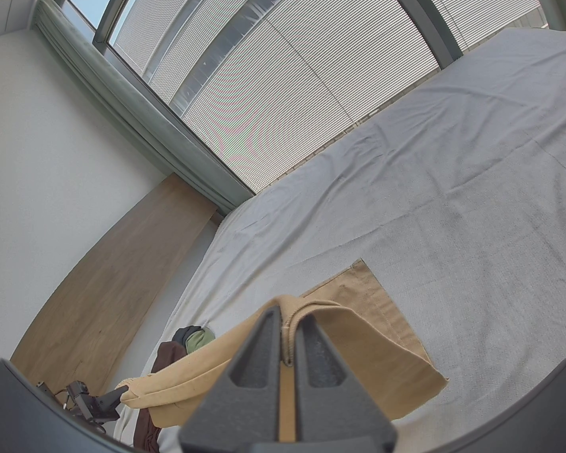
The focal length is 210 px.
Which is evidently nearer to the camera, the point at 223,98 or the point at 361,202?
the point at 361,202

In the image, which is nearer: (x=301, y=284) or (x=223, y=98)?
(x=301, y=284)

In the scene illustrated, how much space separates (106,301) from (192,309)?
0.418 metres

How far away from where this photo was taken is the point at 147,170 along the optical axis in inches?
46.93

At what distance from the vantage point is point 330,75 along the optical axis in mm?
827

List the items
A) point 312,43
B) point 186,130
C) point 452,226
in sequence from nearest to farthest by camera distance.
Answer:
1. point 452,226
2. point 312,43
3. point 186,130

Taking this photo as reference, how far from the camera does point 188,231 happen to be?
3.852 feet

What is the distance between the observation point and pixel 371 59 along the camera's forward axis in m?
0.736

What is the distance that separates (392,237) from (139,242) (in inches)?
43.66

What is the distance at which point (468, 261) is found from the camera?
8.66 inches

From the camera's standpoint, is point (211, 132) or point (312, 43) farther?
point (211, 132)

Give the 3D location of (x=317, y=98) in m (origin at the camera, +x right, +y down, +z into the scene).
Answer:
(0.176, -0.643, 0.916)

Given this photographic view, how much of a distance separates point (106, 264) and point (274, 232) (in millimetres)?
807

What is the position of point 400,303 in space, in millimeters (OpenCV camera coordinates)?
(167, 113, 266)

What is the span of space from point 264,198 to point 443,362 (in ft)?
3.244

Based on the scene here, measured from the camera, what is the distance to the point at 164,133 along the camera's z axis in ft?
3.389

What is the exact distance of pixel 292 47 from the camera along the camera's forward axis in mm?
769

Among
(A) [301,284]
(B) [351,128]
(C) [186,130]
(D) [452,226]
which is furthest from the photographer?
(C) [186,130]

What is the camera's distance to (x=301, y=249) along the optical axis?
53.5cm

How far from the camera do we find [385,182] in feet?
1.507

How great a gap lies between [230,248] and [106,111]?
1.281 metres

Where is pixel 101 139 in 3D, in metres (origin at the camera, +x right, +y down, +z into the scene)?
(-1.181, -0.520, 0.985)

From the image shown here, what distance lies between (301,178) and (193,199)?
2.556 feet
